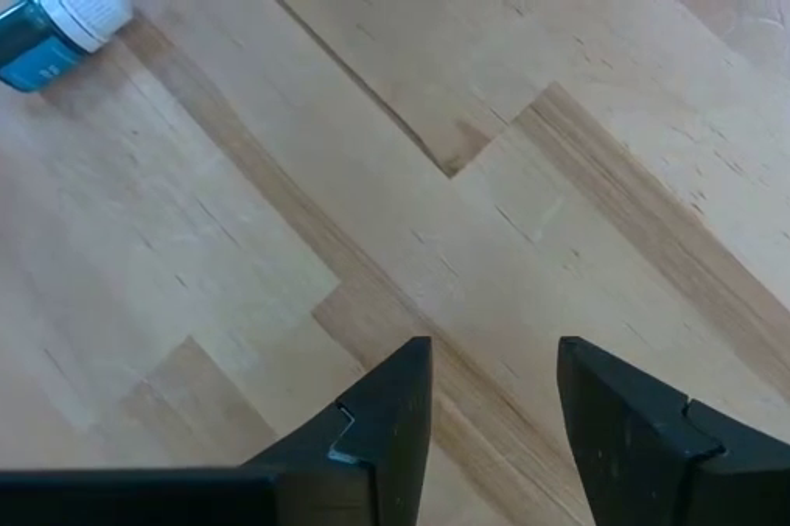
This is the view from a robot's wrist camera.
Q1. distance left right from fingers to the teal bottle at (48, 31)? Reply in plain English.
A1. My estimate is 12.6 centimeters left.

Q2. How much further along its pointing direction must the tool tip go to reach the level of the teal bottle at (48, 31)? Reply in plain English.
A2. About 6.1 centimeters, forward only.

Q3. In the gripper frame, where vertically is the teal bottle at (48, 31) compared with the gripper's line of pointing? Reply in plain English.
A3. Go 7.1 centimeters up.

